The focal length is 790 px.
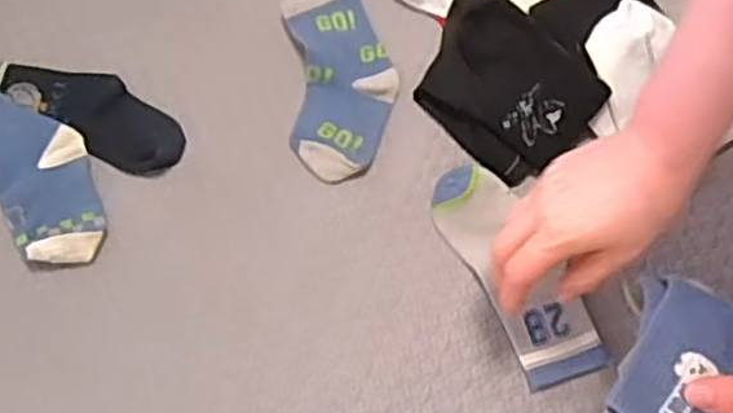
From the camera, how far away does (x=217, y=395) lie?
0.571 m

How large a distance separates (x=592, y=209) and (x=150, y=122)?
13.52 inches

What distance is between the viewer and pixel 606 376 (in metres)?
0.572

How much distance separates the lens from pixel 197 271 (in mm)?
594

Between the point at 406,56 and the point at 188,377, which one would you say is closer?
the point at 188,377

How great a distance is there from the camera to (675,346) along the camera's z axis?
42.0 cm

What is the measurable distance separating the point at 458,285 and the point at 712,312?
0.203m

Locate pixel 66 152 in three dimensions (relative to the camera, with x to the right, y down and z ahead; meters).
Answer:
(-0.225, -0.041, 0.608)

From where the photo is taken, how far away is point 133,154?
606mm

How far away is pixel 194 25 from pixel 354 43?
134 mm

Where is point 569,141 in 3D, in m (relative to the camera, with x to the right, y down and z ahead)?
(0.156, -0.050, 0.602)

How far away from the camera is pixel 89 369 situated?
575mm

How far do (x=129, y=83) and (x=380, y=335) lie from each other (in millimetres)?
285

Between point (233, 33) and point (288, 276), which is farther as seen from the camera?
point (233, 33)

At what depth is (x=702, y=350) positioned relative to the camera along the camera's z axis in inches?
16.40

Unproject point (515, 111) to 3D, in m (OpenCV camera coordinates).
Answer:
(0.114, -0.072, 0.603)

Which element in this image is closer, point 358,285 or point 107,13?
point 358,285

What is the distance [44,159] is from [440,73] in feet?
1.011

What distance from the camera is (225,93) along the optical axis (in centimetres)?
64.3

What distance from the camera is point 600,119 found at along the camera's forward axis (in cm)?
61.9

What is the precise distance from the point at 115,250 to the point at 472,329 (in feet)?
0.879
